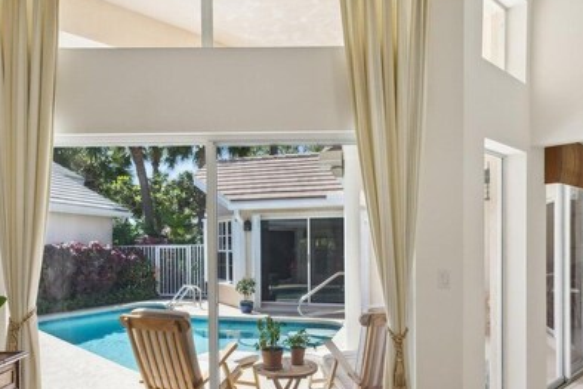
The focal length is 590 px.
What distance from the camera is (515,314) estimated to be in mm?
4558

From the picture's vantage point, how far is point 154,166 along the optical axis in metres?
3.76

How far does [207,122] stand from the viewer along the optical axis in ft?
11.9

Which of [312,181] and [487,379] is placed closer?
[312,181]

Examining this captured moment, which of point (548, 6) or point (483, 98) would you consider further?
point (548, 6)

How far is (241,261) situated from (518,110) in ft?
7.83

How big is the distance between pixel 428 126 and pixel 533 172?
58.7 inches

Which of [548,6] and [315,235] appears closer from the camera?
[315,235]

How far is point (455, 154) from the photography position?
3.63m

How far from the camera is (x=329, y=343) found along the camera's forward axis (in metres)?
3.81

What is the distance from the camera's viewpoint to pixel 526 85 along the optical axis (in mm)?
4617

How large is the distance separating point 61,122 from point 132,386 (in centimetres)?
173

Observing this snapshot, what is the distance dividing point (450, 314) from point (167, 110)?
7.06ft

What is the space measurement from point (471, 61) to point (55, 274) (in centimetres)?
296

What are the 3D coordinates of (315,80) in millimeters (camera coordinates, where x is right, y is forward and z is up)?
(149, 3665, 702)

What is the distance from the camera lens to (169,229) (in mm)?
3733

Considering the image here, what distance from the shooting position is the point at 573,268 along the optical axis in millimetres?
5810

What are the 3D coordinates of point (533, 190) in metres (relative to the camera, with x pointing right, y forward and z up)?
(1.89, 4.66, 0.03)

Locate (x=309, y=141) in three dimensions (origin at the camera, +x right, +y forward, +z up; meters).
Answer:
(0.12, 3.77, 0.34)

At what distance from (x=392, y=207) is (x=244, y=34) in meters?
1.41

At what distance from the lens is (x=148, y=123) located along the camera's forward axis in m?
3.63
